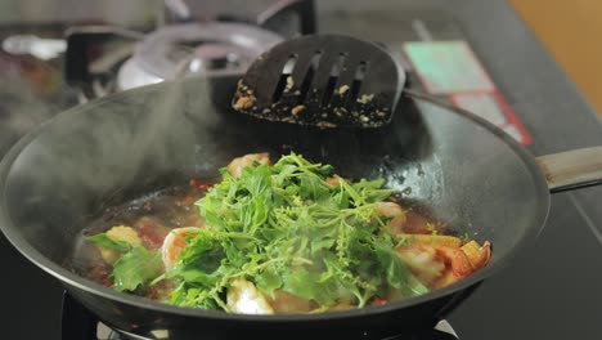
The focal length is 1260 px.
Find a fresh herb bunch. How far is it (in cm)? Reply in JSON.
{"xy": [292, 238], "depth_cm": 65.2}
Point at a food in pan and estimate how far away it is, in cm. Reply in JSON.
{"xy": [278, 242], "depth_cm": 65.3}
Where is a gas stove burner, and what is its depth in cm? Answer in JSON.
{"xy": [194, 52], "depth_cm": 95.3}
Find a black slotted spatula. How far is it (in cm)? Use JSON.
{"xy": [322, 83], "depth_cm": 79.2}
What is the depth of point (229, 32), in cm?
99.4
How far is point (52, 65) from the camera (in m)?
0.990
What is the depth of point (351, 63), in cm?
80.5
